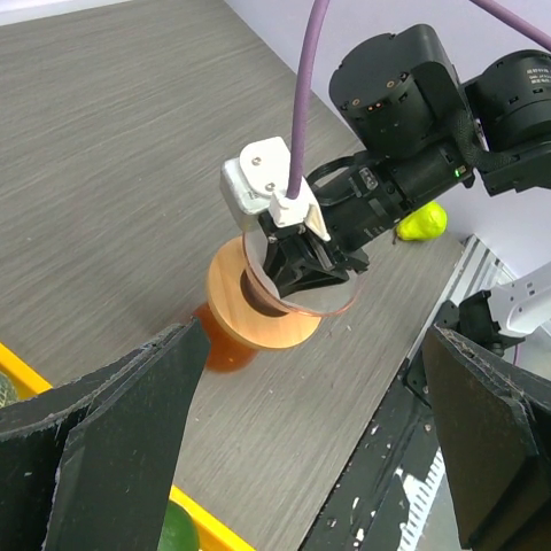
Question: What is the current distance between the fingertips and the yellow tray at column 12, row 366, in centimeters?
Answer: 33.5

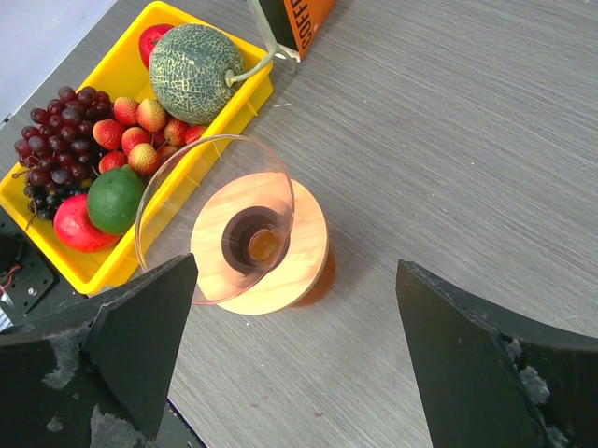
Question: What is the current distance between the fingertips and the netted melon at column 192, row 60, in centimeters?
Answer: 35.4

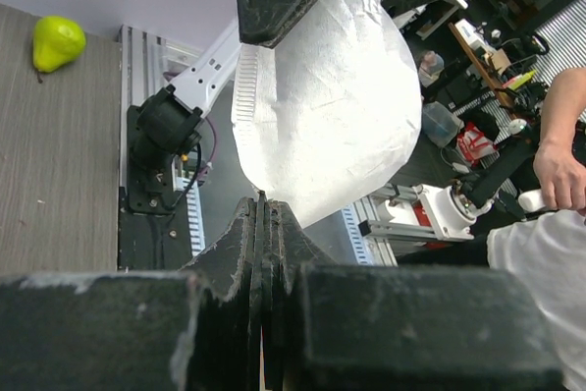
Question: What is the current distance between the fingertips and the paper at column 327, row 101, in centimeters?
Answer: 5.0

